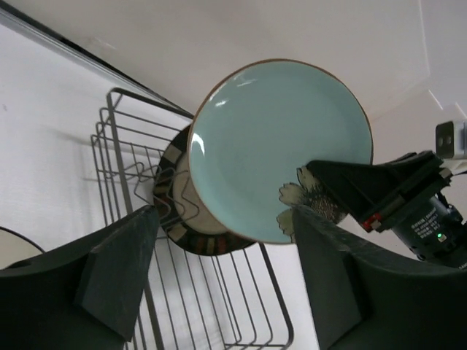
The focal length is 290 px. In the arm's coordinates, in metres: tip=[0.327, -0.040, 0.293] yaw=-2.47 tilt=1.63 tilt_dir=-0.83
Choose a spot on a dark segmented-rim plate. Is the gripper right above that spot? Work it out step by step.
Dark segmented-rim plate: pixel (171, 200)
Spot straight below the gripper: (23, 326)
Error right in the picture ~ 0.112 m
Error up in the picture ~ 0.209 m
Picture right, in the arm's axes = (cos(yaw), sin(yaw)) = (cos(-2.47), sin(-2.47)) = (-0.783, -0.622)
Picture up, in the arm's axes = (-sin(yaw), cos(yaw)) = (0.622, -0.783)
Move = error right * picture right + error up * picture up = 0.112 * (-0.783, -0.622) + 0.209 * (0.622, -0.783) = (0.042, -0.233) m
New position = tip + move = (0.327, -0.040) + (0.042, -0.233) = (0.369, -0.273) m
Distance to move = sqrt(0.042**2 + (-0.233)**2) = 0.237 m
Lined up (within 0.02 m)? 0.237 >= 0.02, so no
